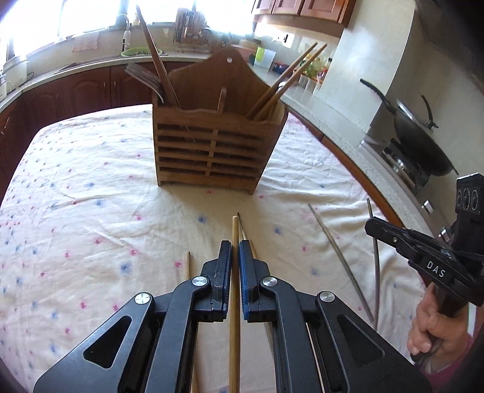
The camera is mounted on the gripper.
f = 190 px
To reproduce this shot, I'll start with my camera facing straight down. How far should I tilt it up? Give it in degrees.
45 deg

